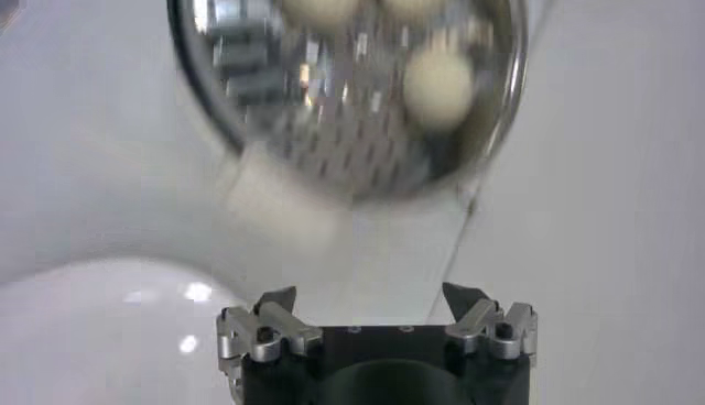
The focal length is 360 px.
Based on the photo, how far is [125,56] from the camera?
0.366 m

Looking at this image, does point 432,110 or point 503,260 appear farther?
point 503,260

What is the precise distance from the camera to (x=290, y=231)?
0.454 m

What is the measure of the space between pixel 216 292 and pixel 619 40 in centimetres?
68.9

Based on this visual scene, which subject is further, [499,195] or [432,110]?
[499,195]

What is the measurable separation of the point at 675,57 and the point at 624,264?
28.8 cm

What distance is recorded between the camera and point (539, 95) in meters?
0.635

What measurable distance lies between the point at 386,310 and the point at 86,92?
43.9 centimetres

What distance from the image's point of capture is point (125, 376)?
1.215 feet

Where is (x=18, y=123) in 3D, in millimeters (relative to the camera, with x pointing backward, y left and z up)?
(-329, 309, 78)

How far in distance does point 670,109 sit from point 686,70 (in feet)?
0.181

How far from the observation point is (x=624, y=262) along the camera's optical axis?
0.469m

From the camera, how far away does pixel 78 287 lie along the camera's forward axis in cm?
35.2

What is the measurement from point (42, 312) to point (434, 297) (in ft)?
1.565

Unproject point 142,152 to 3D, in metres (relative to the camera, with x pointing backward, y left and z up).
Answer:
(-0.376, 0.222, 0.059)

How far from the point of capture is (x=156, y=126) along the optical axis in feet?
1.251

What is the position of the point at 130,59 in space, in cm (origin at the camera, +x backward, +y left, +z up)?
(-36.9, 23.1, 15.3)

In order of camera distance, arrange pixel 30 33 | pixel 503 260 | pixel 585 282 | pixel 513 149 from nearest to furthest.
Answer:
1. pixel 30 33
2. pixel 585 282
3. pixel 503 260
4. pixel 513 149

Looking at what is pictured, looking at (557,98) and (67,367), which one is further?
(557,98)

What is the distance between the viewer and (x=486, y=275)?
550 millimetres

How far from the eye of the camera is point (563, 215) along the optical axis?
50.5 centimetres

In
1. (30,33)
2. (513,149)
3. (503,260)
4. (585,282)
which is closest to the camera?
(30,33)

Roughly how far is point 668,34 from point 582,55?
4.51 inches
